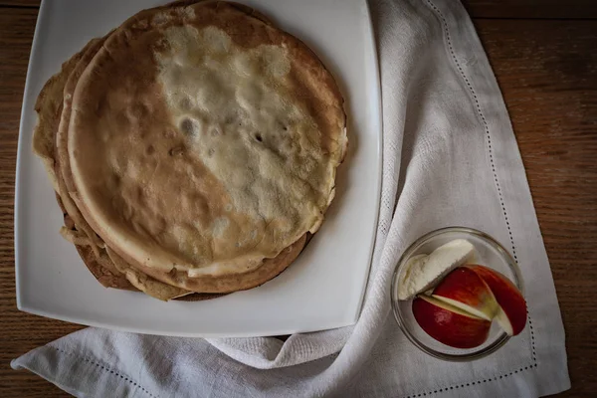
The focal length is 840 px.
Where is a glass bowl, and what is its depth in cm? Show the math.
Position in the image: (483, 258)
Opposite edges: (431, 355), (477, 230)
Span in the image = √((477 − 431)² + (355 − 230)²) = 133 px
True span ≈ 10.2 cm
Depth = focal length × true span ÷ span in the image = 840 × 10.2 ÷ 133 = 64.4 cm
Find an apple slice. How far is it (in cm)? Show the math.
Position in the image: (450, 323)
Opposite edges: (413, 306), (486, 339)
Span in the image = √((486 − 413)² + (339 − 306)²) = 80 px
True span ≈ 5.8 cm
Depth = focal length × true span ÷ span in the image = 840 × 5.8 ÷ 80 = 60.9 cm
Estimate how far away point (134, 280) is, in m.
0.624
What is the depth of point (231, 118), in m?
0.638
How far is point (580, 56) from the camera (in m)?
0.709
